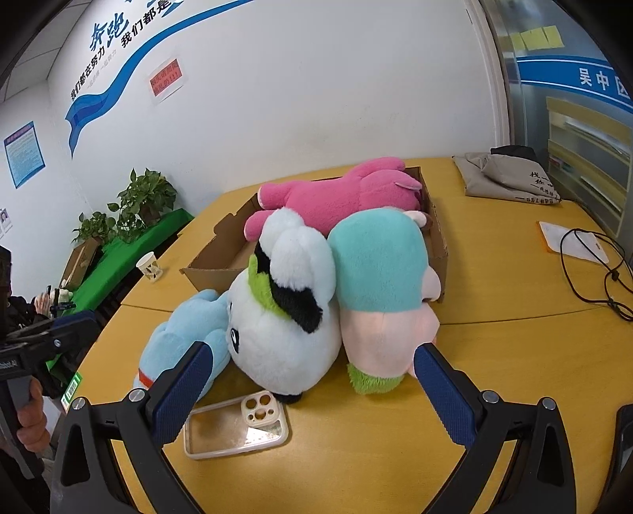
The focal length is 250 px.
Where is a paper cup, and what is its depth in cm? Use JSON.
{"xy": [148, 265], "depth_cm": 58.1}
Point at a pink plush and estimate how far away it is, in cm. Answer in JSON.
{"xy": [379, 182], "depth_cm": 39.3}
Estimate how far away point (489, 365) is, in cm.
21.7
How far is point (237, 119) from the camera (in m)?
0.847
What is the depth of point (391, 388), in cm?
22.3
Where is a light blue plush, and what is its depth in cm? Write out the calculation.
Position in the image: (376, 280)
Endpoints: (371, 209), (387, 312)
Size in pixels = √((387 - 371)² + (312 - 209)²) = 104 px
Actual size ≈ 8.9 cm
Distance = focal length · actual size / size in pixels = 250 · 8.9 / 104 = 21.4 cm
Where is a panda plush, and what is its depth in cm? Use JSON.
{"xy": [284, 329], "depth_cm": 21.4}
